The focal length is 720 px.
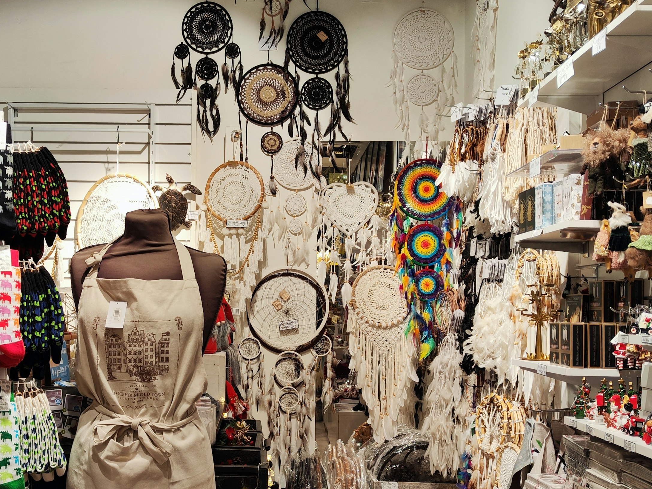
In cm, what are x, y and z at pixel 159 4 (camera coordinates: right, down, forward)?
(-112, -160, 487)

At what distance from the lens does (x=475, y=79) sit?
4.67 metres

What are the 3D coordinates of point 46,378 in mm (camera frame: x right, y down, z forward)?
(-905, 433, 2250)

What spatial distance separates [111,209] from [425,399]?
228cm

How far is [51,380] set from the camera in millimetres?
2491

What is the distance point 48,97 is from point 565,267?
3.41 metres

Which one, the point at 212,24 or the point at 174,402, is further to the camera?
the point at 212,24

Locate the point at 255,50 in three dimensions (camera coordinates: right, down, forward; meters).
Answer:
(-0.48, -1.29, 4.90)

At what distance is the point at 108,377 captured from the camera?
2.27 metres

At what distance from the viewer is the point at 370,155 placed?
4863 mm

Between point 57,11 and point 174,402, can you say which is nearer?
point 174,402

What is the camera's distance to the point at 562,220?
245 cm

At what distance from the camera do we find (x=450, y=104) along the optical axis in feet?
16.3

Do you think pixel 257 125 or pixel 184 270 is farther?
pixel 257 125

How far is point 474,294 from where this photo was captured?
3.98 meters

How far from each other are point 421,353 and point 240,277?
1238 mm

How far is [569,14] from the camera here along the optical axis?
8.46 feet

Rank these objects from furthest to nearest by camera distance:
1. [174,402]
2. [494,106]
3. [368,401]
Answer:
[368,401] → [494,106] → [174,402]

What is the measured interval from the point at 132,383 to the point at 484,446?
74.3 inches

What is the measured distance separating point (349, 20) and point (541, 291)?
2.77 metres

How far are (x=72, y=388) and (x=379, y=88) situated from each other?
2.86 meters

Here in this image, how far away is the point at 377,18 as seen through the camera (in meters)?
5.01

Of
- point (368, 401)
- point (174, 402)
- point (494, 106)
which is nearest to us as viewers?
point (174, 402)
